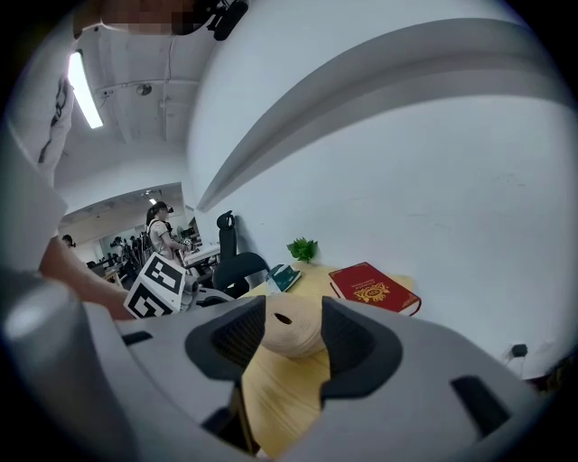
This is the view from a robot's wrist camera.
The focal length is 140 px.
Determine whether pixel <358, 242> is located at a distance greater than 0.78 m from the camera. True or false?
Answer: false
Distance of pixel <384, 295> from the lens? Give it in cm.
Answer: 32.2
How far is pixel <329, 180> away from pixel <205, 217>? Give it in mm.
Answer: 2961
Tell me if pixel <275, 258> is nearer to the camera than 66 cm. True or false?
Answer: false
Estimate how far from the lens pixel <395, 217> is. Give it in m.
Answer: 0.413
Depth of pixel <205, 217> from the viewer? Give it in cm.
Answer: 270.7
